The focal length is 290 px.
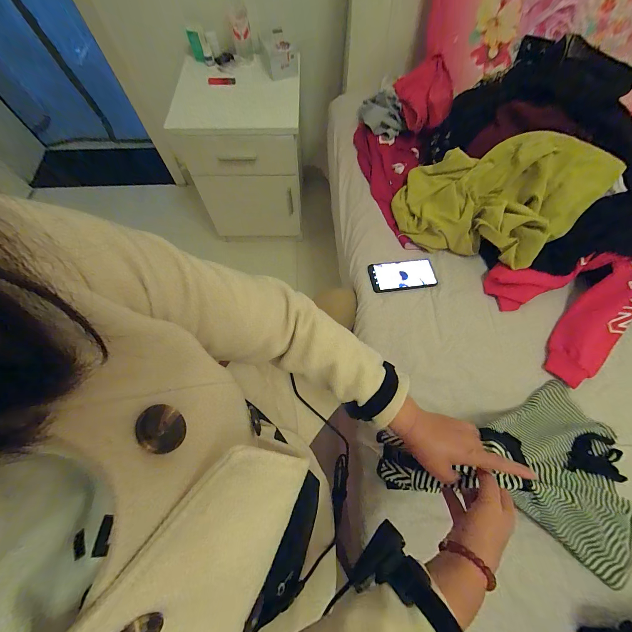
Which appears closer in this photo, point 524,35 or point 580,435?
point 580,435

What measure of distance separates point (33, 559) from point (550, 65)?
1.19 metres

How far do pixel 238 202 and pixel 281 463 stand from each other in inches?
43.13

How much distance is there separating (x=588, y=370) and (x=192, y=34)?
135.6 centimetres

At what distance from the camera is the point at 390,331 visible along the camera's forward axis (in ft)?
2.09

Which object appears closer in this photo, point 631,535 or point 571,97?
point 631,535

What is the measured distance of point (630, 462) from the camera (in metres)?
0.55

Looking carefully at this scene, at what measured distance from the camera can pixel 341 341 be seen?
340mm

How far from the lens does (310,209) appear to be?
125.3 centimetres

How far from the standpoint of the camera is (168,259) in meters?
0.22

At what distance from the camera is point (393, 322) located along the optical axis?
2.115 ft

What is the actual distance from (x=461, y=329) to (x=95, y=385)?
69.3 centimetres

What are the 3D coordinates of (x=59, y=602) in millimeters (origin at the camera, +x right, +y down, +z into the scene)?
(-127, 142, 142)

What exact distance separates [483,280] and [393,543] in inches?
23.37

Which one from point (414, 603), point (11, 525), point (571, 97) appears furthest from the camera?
point (571, 97)

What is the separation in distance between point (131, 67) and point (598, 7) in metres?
1.44

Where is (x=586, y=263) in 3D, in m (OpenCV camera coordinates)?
(0.603, -0.117, 0.636)

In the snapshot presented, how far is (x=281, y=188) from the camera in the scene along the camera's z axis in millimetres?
1014

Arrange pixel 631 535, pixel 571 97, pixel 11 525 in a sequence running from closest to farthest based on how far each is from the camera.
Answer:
pixel 11 525 < pixel 631 535 < pixel 571 97

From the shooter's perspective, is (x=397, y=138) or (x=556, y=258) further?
(x=397, y=138)

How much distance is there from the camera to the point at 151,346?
18.2 cm

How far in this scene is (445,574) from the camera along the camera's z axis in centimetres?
29.0

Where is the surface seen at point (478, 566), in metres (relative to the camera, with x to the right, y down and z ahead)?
(0.161, 0.248, 0.283)
